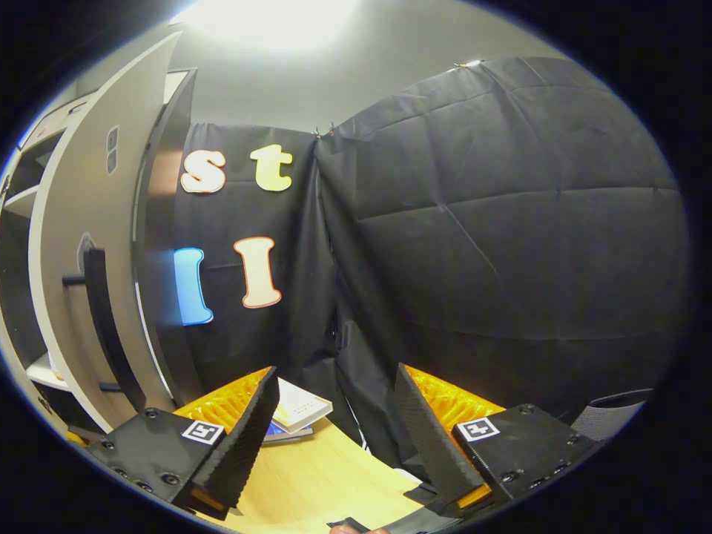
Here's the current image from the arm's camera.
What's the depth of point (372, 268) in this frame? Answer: 31.7 in
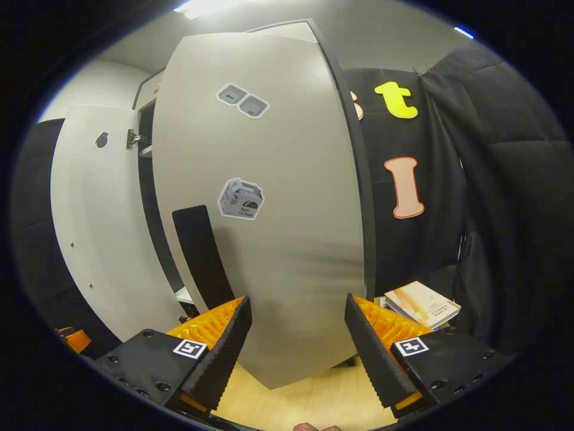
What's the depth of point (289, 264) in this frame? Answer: 10.3 in
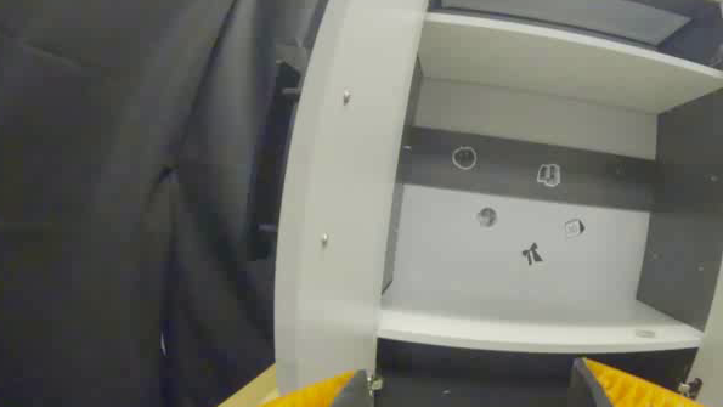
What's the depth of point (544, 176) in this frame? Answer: 27.5 in
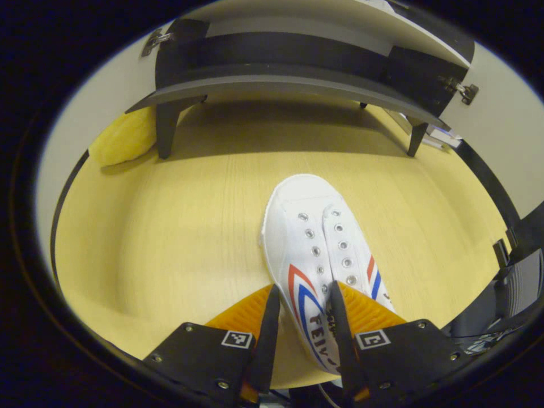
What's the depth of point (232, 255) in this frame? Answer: 6.7 in
